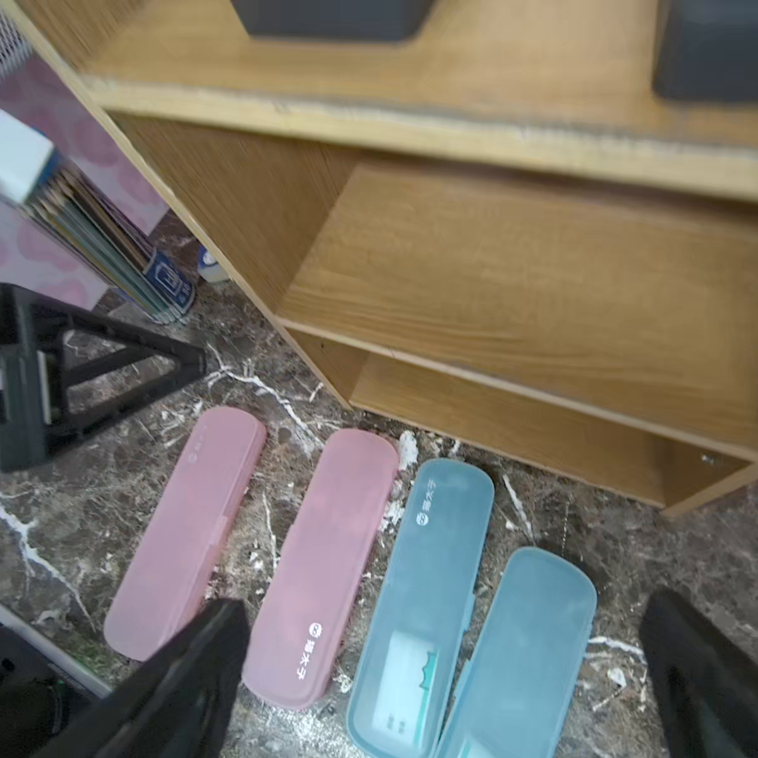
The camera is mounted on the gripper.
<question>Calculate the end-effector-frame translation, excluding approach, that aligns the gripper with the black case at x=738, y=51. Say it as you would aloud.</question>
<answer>right: sixty-six millimetres / up: one hundred seven millimetres</answer>
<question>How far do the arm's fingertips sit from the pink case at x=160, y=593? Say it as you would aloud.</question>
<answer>four hundred two millimetres</answer>
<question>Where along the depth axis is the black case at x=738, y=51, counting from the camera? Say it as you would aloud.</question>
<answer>ninety-three millimetres</answer>
